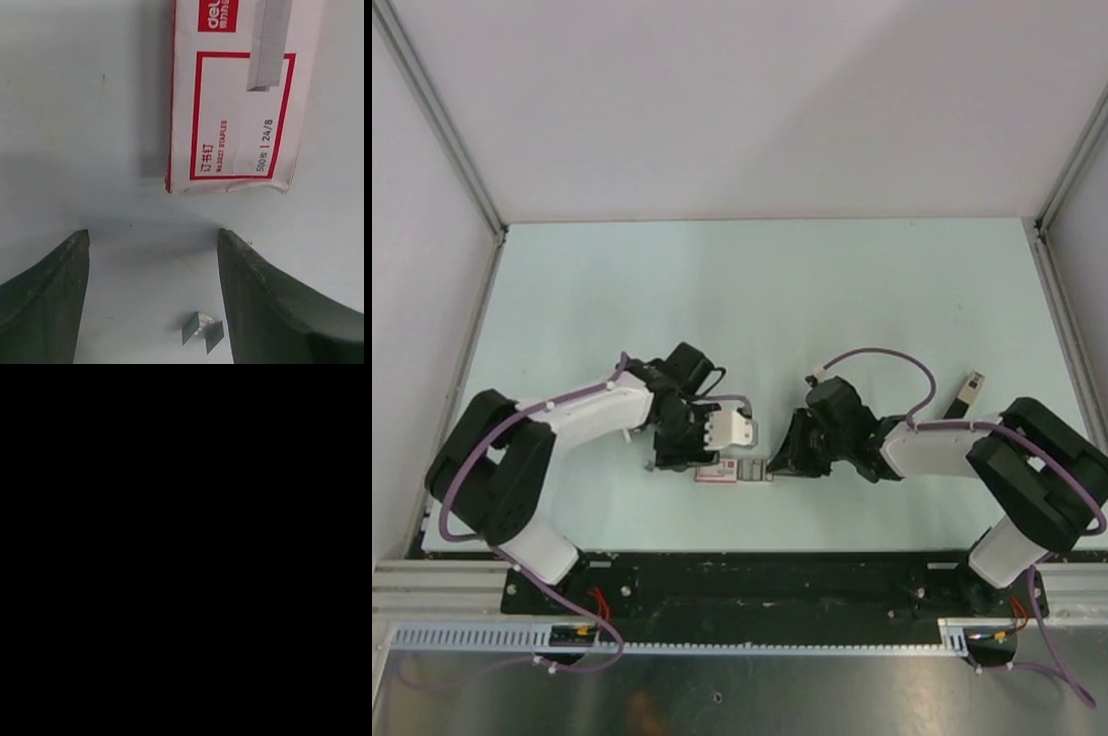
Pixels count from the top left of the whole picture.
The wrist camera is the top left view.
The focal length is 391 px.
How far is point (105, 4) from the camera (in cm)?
9.9
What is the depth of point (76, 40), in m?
0.104
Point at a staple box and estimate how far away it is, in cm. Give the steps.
Location: (245, 83)
Edges: (171, 80), (309, 85)
Span in pixels = √((309 - 171)² + (85 - 80)²) = 138 px
Actual span ≈ 3.5 cm
Depth = focal length × actual span / span in pixels = 391 × 3.5 / 138 = 9.9 cm
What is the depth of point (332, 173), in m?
0.126
